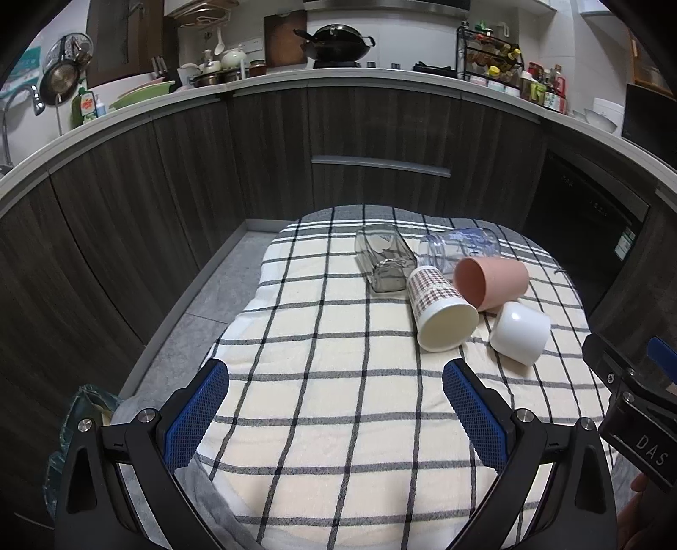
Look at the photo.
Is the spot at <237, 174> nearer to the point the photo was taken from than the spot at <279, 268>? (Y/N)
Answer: N.
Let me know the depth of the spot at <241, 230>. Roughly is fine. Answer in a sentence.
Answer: That's 129 cm.
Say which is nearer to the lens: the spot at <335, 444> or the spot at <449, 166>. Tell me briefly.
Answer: The spot at <335, 444>, by the look of it.
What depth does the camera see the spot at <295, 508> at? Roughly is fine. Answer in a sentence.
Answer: I'd estimate 16 cm.
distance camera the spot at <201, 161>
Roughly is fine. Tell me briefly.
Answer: 85 cm, roughly.
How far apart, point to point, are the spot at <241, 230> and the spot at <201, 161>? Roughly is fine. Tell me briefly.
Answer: Straight line: 49 cm.
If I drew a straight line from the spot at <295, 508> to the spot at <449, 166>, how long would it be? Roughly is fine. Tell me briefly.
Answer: Around 113 cm, point to point.
